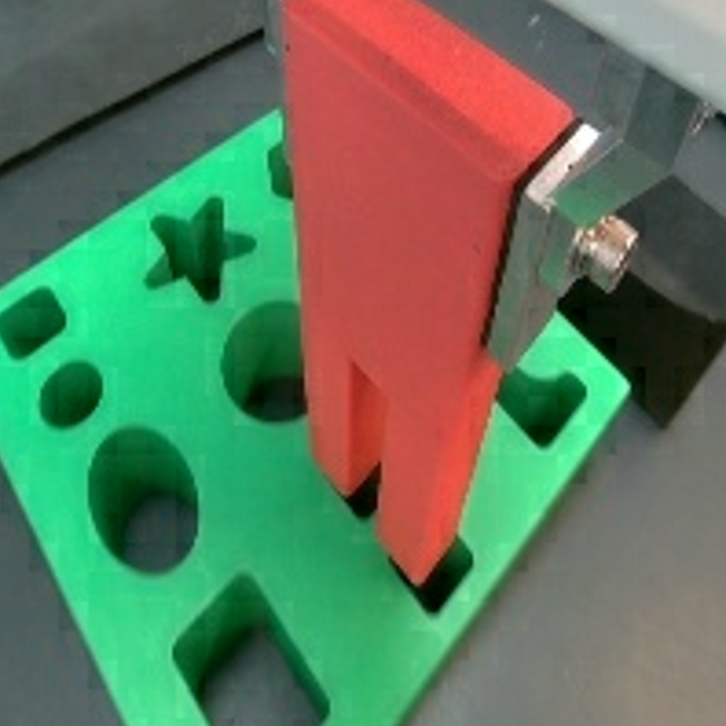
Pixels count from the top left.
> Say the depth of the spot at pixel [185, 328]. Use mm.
272 mm
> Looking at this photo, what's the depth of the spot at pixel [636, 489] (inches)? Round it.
12 in
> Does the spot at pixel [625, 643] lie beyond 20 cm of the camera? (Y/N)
Y
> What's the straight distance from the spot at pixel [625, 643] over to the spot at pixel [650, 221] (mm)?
208 mm
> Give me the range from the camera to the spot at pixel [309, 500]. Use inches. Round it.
9 in
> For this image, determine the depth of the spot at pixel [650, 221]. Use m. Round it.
0.37 m
